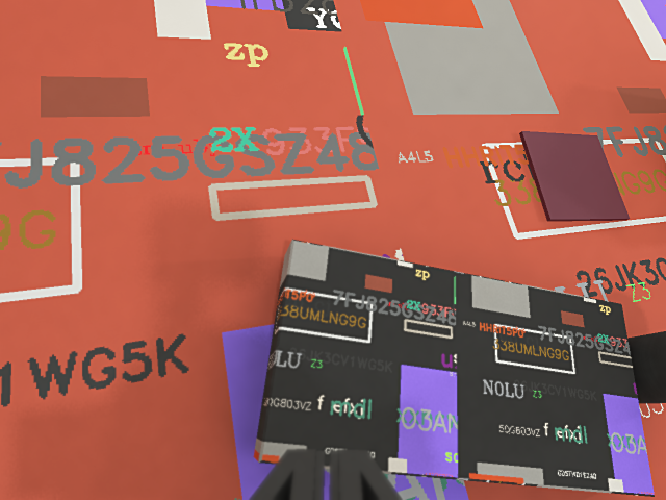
**Let me know the depth of the spot at pixel <485, 108>.
A. 0.114 metres B. 1.122 metres C. 0.244 metres D. 0.523 metres**
C.

**camera distance: the spot at pixel <513, 110> less than the box at <451, 375>?
A. Yes B. No**
B.

**Find the distance between the tile at <572, 177> and the camera.
A. 0.239 metres B. 0.154 metres**
A.

